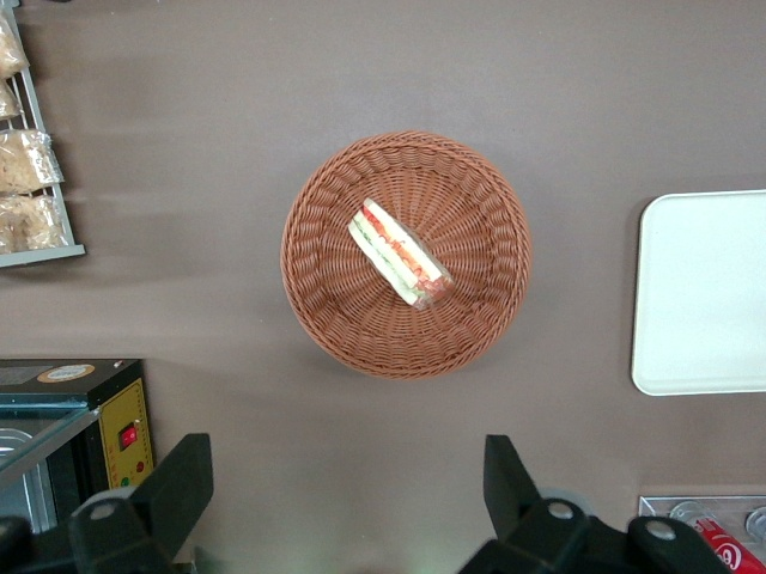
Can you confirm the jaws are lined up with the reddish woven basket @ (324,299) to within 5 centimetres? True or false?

false

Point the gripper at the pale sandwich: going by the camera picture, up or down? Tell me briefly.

Up, in the camera frame.

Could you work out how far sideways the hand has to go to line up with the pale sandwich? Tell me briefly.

From here, 2.9 centimetres to the right.

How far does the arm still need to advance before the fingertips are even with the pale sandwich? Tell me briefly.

34.2 centimetres more.

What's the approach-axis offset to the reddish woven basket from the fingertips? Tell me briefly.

Close to 43.1 centimetres.

